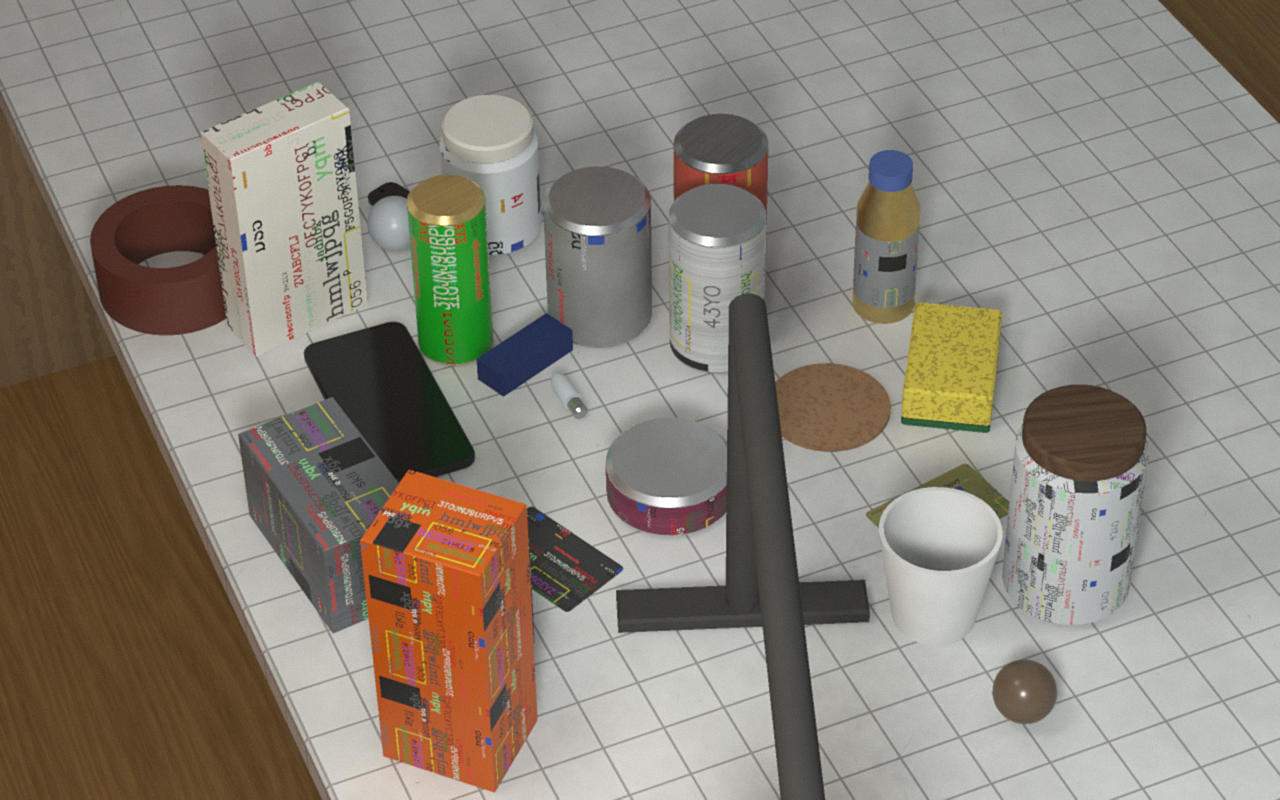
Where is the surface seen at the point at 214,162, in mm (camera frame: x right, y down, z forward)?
(-285, -159, 2002)

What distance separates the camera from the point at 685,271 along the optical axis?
2020 mm

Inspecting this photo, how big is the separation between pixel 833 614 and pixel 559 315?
12.96 inches

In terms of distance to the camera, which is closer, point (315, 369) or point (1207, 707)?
point (1207, 707)

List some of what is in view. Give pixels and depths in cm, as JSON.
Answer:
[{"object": "cup", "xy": [938, 561], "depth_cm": 191.1}, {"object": "ball", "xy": [389, 223], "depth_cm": 215.1}]

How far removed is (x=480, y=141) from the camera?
83.01 inches

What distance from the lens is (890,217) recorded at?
6.729 feet

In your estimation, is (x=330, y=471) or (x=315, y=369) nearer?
(x=330, y=471)

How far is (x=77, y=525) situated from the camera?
294.5 cm

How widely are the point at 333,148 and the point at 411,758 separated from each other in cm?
44.9

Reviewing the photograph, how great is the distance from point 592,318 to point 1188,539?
436 mm

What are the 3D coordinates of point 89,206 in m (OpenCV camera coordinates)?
(-0.409, -0.144, 2.221)

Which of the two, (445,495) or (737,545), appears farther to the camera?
(737,545)

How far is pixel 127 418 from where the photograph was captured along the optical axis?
10.034 feet

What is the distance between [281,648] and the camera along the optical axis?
189.1cm

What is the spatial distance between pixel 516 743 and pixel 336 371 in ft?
1.21

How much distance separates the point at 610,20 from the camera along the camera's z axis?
2.39 metres

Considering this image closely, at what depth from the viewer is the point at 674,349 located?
2081 mm
